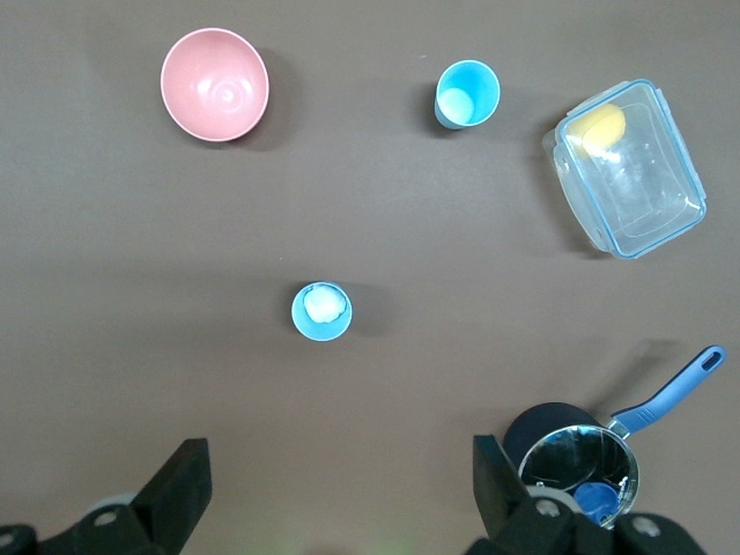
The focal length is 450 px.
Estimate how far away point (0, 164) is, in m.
0.616
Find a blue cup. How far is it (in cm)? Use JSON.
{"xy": [468, 89], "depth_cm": 60.4}
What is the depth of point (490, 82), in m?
0.551
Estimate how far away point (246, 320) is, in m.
0.658
